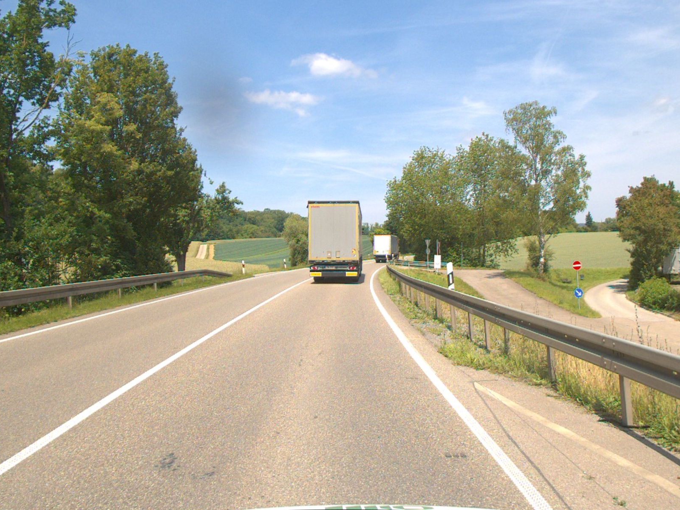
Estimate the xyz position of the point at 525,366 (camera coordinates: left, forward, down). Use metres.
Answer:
(-2.36, 8.74, 1.36)

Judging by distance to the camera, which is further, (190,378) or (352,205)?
(352,205)

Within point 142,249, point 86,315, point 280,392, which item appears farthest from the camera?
point 142,249

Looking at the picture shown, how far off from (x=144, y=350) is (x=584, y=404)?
22.6 ft

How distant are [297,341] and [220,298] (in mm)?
12373

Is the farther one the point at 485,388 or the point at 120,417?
the point at 485,388

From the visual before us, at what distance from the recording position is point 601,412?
650 cm

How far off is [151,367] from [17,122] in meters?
17.5

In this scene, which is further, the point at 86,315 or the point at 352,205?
the point at 352,205

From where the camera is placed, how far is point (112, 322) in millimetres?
15778

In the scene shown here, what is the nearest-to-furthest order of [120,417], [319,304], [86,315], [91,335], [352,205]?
[120,417] → [91,335] → [86,315] → [319,304] → [352,205]

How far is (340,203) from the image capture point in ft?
110

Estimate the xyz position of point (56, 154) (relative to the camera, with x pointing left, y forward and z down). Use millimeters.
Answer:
(11665, 28234, -3938)

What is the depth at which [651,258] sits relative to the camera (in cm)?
5794

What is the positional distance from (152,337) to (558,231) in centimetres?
5448

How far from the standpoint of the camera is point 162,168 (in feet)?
101

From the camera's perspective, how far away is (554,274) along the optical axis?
76.4 metres

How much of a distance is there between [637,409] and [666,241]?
58918mm

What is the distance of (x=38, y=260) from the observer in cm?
2219

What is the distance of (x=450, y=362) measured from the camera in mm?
9855

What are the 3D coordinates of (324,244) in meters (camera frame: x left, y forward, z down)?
(0.77, 33.43, -0.50)

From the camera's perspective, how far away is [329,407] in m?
6.83

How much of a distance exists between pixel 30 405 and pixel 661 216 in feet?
197
